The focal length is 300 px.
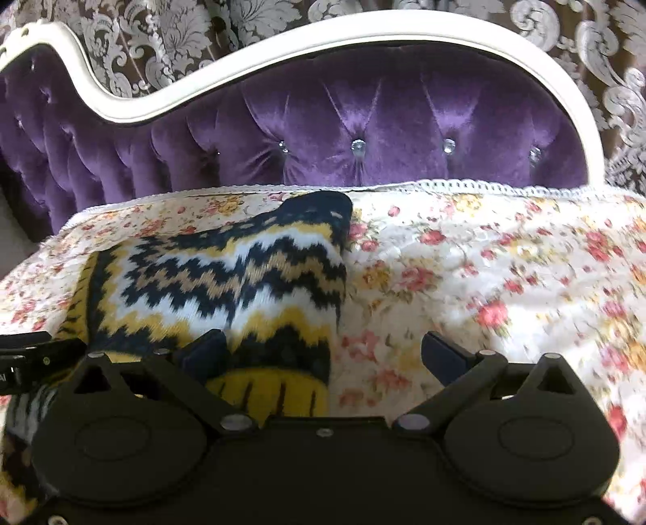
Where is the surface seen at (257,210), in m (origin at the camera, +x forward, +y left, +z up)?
(0.301, 0.071, 0.057)

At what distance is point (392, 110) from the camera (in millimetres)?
263

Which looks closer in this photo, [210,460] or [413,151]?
[210,460]

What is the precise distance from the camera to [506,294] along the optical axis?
0.172 meters

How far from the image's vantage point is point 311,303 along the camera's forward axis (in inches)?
5.15

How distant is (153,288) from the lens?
0.153m

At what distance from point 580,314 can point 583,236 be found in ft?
0.365

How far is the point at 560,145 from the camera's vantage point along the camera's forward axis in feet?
0.769

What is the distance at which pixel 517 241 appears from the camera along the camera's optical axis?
0.698ft

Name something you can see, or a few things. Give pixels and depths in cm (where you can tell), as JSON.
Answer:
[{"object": "garment", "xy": [225, 278]}, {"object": "flowered cover", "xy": [503, 283], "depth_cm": 18.0}, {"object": "purple tufted headboard", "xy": [362, 133], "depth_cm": 28.6}]

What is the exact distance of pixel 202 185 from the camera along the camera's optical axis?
37.2 centimetres

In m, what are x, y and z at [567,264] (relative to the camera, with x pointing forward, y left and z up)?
(0.182, -0.188, 0.001)

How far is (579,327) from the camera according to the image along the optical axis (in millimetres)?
138

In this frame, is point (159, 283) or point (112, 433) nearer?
point (112, 433)

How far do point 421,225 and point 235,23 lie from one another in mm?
386

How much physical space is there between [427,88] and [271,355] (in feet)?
0.889

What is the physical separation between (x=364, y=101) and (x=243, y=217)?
0.169 m

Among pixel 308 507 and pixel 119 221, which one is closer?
pixel 308 507
